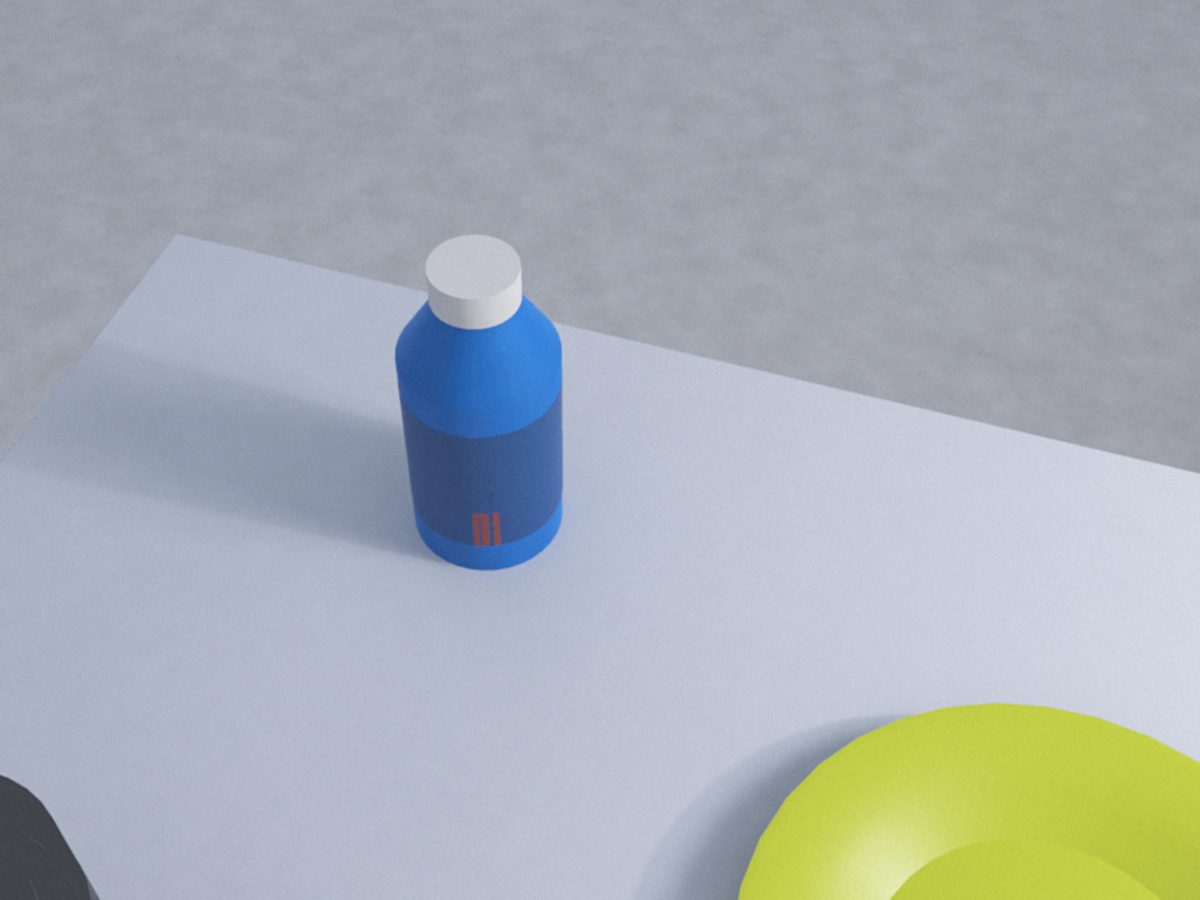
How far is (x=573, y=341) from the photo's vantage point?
61.5 cm

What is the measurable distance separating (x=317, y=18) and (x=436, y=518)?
2097 millimetres

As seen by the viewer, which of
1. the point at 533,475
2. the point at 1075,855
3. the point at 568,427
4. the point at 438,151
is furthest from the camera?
the point at 438,151

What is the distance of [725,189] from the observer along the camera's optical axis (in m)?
2.167

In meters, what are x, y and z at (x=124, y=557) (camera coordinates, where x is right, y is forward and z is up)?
(-0.175, 0.538, -0.039)

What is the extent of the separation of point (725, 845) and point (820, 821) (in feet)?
0.106

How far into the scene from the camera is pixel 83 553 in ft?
1.767

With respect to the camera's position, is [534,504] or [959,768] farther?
[534,504]

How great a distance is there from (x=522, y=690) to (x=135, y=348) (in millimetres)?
232

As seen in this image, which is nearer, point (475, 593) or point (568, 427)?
point (475, 593)

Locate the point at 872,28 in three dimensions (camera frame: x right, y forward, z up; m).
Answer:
(0.455, 2.448, 0.704)

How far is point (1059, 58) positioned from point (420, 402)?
85.80 inches

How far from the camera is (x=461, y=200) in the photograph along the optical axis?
7.021 ft

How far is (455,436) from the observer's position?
0.481 metres

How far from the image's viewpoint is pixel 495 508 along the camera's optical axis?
1.672 ft

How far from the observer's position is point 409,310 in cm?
62.5

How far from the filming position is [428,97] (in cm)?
230.2
